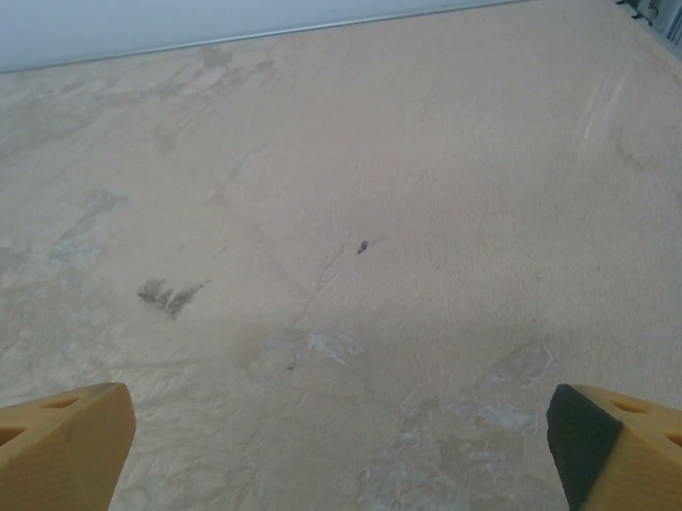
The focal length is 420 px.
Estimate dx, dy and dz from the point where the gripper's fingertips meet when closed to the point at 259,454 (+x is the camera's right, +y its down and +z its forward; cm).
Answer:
(-3.0, 4.0, 6.0)

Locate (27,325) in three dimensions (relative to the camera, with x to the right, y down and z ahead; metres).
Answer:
(-0.152, 0.035, 0.203)

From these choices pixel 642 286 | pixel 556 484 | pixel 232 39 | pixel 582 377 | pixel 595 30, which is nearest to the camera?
pixel 556 484

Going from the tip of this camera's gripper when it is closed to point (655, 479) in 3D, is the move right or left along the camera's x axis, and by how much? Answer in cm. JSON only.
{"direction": "right", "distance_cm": 4.8}

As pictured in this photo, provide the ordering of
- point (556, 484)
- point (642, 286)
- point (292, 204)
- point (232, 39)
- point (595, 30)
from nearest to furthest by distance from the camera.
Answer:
point (556, 484) → point (642, 286) → point (292, 204) → point (595, 30) → point (232, 39)

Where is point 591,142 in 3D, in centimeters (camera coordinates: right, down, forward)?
(14.5, -6.3, 23.7)

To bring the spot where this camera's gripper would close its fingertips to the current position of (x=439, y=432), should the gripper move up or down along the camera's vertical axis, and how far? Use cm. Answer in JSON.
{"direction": "down", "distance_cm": 3.1}

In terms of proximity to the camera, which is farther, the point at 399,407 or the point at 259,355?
the point at 259,355

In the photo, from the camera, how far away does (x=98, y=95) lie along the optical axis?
34.0 cm

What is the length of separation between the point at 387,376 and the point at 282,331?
0.162 ft

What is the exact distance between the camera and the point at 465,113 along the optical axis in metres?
0.268

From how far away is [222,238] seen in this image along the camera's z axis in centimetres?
22.4

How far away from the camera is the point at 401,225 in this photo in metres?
0.215

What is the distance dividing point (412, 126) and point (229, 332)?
16.9 cm

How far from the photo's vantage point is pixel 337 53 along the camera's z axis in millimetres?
336

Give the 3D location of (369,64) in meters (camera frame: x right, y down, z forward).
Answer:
(0.024, -0.145, 0.321)

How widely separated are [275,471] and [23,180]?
0.856 ft

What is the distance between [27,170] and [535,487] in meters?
0.343

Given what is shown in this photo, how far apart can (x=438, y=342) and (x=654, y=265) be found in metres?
0.103

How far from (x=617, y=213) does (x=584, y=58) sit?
15.2cm

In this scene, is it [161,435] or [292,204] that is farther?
[292,204]

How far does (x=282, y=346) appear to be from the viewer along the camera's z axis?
7.09 inches

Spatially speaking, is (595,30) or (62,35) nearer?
(595,30)

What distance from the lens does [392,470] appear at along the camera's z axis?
0.145 m

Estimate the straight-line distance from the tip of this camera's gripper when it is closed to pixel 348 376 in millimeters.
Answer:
76

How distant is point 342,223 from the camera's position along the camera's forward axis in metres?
0.221

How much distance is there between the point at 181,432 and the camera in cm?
16.2
